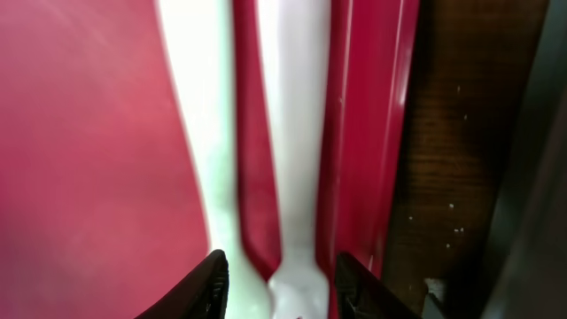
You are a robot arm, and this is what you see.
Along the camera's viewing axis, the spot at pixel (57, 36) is 3.9 inches out.
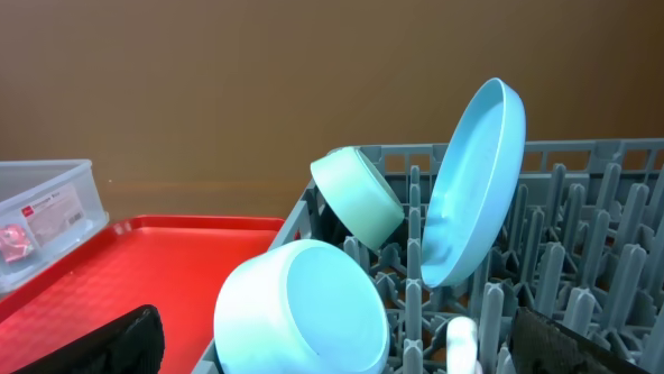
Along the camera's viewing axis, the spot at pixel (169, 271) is 17.5 inches out.
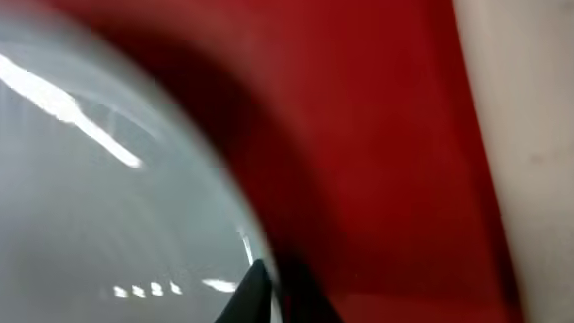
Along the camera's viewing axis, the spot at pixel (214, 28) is 3.3 inches out.
